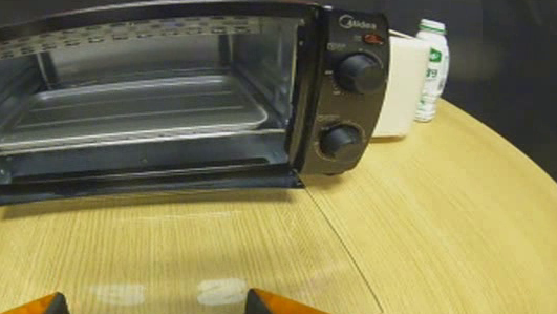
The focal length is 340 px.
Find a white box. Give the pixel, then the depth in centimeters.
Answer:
[403,86], 37.4 centimeters

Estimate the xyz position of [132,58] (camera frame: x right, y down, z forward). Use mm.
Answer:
(-162, -137, 361)

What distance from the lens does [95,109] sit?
27.9 cm

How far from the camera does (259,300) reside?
0.141 metres

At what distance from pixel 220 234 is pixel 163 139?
96 mm

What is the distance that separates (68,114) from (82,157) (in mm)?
58

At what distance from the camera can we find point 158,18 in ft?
0.636

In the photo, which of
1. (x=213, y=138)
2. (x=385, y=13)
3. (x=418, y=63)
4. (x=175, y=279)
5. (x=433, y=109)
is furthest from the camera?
(x=385, y=13)

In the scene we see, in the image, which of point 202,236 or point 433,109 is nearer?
point 202,236

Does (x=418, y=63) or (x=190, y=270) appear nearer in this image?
(x=190, y=270)

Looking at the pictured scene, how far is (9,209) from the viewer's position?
0.240 metres

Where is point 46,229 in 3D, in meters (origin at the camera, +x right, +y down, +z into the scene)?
(-0.188, 0.069, 0.230)

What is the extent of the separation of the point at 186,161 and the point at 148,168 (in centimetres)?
3.2

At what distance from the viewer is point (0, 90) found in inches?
9.53

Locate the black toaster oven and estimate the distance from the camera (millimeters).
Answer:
(147,97), 306 millimeters

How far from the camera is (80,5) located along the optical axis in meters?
0.574

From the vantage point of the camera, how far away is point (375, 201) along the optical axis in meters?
0.315

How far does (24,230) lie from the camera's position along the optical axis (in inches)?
8.79

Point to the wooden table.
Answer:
[473, 231]

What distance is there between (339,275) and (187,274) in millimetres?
112
